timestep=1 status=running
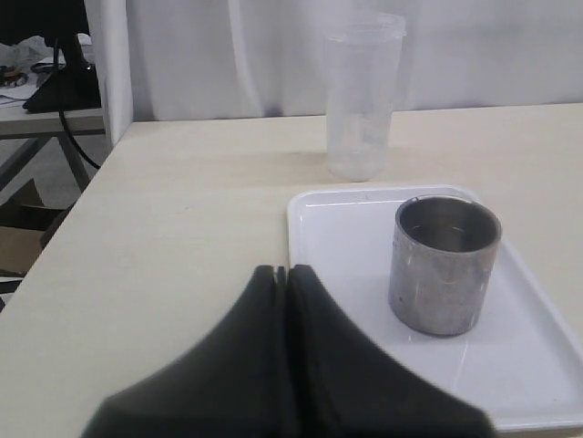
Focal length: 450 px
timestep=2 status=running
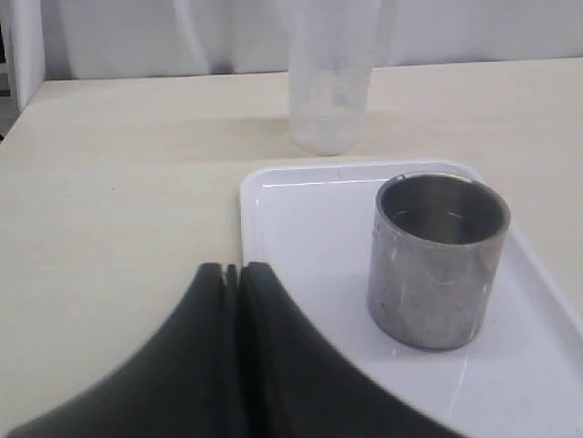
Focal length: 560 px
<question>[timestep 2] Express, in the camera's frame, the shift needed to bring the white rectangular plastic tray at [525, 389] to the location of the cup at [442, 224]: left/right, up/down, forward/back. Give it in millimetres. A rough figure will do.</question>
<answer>left by 33 / up by 86 / forward by 33</answer>
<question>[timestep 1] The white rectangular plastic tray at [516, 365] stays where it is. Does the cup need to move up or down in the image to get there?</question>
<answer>down</answer>
